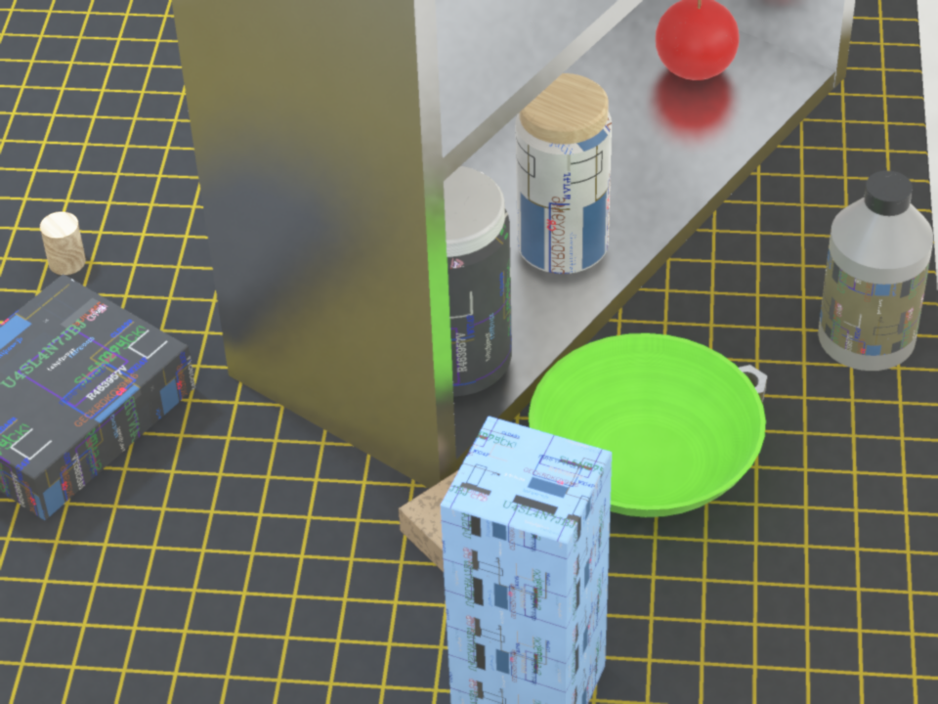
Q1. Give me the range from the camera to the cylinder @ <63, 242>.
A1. 5.2 ft, roughly.

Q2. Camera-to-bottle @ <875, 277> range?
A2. The camera is 4.8 ft from the bottle @ <875, 277>.

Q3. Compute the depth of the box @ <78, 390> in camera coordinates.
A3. 4.8 ft, roughly.

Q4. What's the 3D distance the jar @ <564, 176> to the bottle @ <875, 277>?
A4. My estimate is 0.7 ft.

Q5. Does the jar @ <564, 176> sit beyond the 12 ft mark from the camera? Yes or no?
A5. No

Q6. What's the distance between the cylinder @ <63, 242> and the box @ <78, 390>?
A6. I get 0.5 ft.

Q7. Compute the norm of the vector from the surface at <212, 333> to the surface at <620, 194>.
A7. That's roughly 1.0 ft.

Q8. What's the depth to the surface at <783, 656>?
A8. It's 4.5 ft away.

